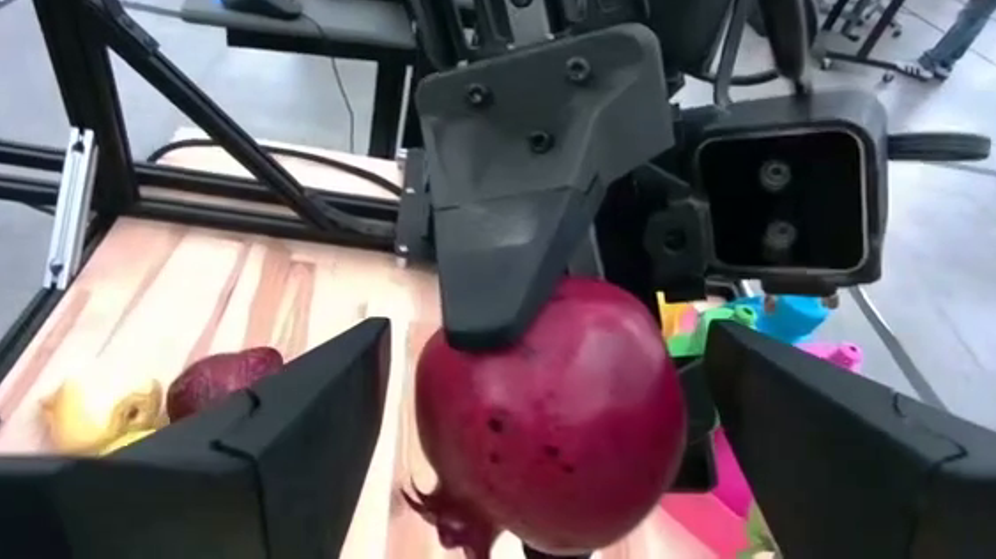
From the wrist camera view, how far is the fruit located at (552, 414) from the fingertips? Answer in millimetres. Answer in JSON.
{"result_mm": 18}
